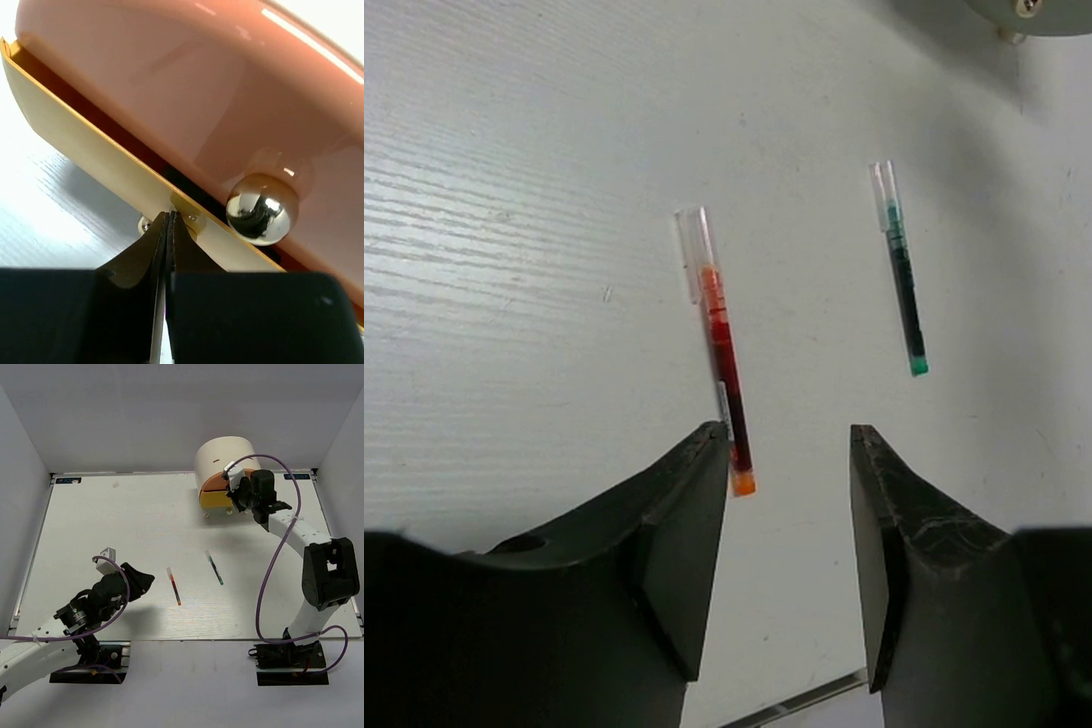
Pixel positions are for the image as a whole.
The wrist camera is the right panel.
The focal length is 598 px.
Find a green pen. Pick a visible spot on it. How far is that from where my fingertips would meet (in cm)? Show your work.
Where the fingertips would meet: at (787, 436), depth: about 14.9 cm
Green pen: at (901, 290), depth: about 39.4 cm
Ahead = object depth - fingertip depth = 39.4 - 14.9 = 24.5 cm
Right of the fingertips: about 6.6 cm
Down from the fingertips: about -6.9 cm
Distance = sqrt(ahead^2 + right^2 + down^2) = sqrt(24.5^2 + 6.6^2 + (-6.9)^2) = 26.3 cm
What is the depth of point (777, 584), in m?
0.316
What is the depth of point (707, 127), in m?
0.293
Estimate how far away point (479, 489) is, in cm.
21.8
